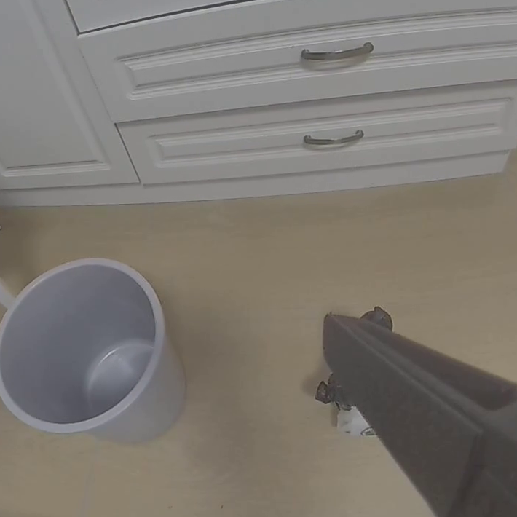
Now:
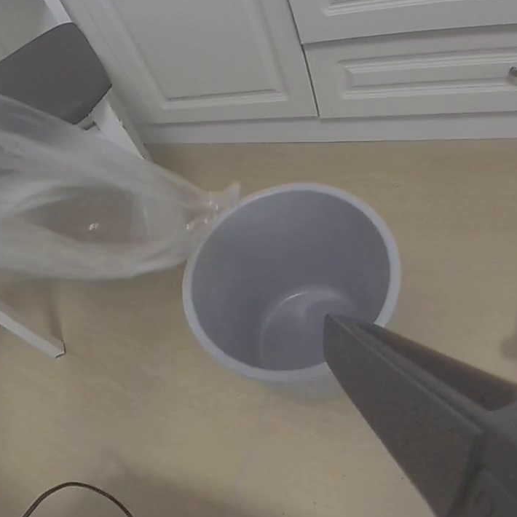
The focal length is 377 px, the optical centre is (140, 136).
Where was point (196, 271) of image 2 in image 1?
[2, 349]
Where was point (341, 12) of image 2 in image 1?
[143, 96]
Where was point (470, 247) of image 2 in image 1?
[274, 296]
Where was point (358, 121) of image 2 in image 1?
[177, 185]
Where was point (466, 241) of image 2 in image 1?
[271, 290]
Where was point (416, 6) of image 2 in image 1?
[209, 91]
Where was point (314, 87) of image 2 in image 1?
[131, 158]
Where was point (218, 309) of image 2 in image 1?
[33, 370]
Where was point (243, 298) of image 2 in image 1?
[63, 356]
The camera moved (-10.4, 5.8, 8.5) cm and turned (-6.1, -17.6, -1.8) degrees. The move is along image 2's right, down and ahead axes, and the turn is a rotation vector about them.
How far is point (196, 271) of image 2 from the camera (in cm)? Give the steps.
Match in image 1: (2, 349)
Lens distortion: too large to triangulate
Depth by eye ≈ 42.0 cm
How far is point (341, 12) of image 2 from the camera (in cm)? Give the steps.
Match in image 1: (143, 96)
Lens distortion: too large to triangulate
Depth by eye ≈ 52.5 cm
